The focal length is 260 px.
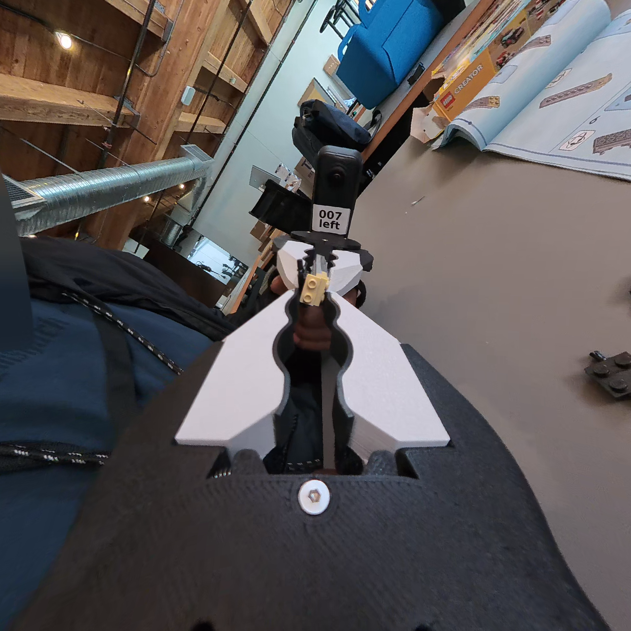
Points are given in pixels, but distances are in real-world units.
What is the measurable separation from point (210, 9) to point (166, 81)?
3.503ft

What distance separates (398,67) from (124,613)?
1.592 metres

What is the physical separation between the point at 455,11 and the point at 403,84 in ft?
0.923

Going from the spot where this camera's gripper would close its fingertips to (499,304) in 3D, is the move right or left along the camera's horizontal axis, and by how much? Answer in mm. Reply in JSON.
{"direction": "right", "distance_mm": 125}

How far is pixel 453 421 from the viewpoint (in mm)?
69

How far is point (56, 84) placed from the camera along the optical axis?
2938 mm

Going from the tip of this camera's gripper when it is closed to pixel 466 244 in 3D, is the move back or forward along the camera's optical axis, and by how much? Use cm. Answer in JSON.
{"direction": "forward", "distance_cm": 8.5}

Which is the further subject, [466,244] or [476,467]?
[466,244]

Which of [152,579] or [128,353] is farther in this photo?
[128,353]

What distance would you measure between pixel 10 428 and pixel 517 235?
0.358 metres

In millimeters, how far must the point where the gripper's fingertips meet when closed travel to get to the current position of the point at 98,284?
264

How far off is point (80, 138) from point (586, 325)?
533.4 cm

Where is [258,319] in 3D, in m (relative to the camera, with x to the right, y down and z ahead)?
(-0.023, 0.002, 0.107)

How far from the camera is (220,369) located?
0.083 meters

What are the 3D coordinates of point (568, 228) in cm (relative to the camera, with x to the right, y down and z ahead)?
(16.1, -5.5, 16.8)

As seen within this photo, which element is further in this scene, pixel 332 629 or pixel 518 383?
pixel 518 383

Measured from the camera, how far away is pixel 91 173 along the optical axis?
3.056 m

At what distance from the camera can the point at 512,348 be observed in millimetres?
155

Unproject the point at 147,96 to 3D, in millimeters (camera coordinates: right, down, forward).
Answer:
(-2471, -3226, 3898)

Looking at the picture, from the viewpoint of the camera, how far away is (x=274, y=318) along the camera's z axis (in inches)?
4.19

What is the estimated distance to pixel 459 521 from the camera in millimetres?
48

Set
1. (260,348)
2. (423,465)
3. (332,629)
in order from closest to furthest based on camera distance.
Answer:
(332,629) → (423,465) → (260,348)

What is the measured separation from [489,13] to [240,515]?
2.223 ft

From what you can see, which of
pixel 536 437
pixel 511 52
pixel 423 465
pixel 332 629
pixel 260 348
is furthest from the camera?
pixel 511 52

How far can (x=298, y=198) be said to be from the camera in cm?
141.9

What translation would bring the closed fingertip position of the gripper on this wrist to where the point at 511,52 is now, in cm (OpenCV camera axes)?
(25.3, -32.4, 18.7)

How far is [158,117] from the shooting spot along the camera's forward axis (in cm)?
403.9
